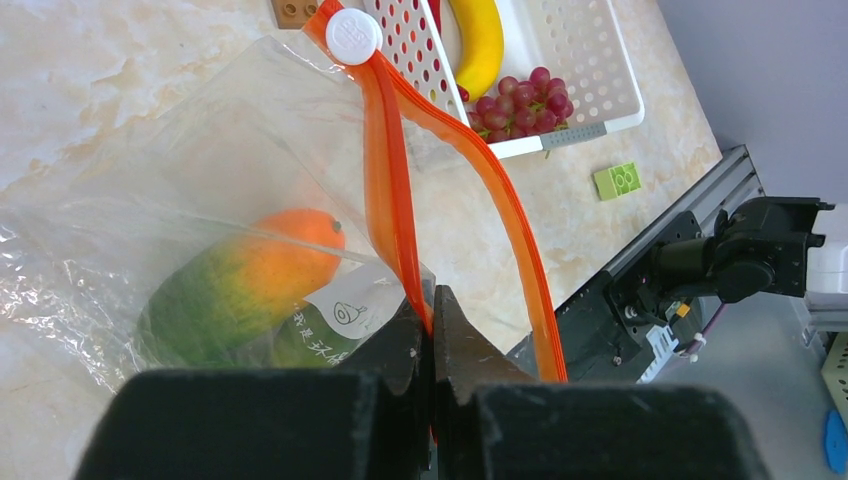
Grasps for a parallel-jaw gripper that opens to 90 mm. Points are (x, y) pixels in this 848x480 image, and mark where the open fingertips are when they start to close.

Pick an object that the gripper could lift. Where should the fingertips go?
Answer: [[606, 159], [621, 204]]

